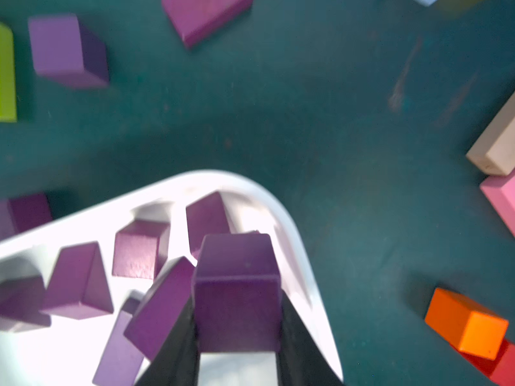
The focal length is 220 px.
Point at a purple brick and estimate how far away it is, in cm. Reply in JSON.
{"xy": [236, 280], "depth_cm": 7.2}
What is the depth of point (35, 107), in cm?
16.0
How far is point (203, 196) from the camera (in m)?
0.145
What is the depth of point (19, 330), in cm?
16.2
